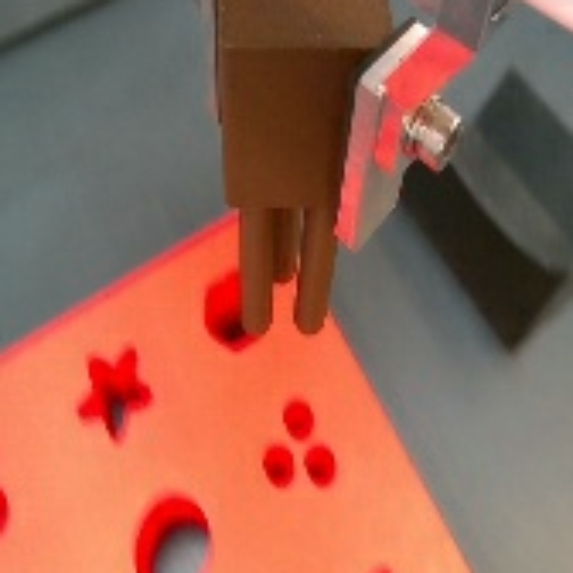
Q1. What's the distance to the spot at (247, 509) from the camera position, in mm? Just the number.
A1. 251

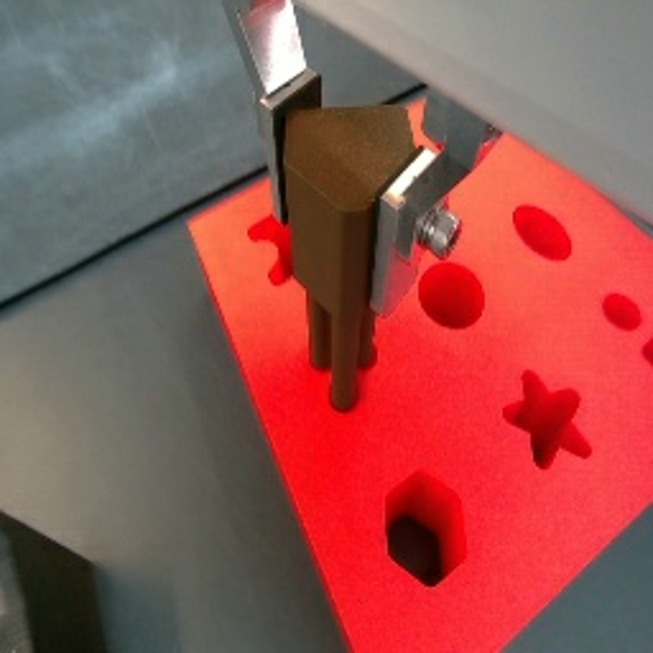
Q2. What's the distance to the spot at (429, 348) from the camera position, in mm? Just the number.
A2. 202

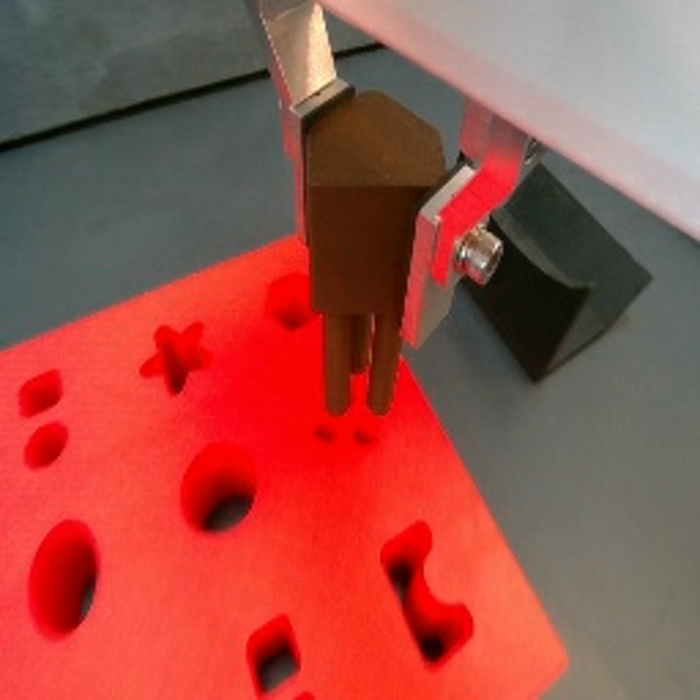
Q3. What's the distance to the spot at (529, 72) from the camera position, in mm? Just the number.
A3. 67

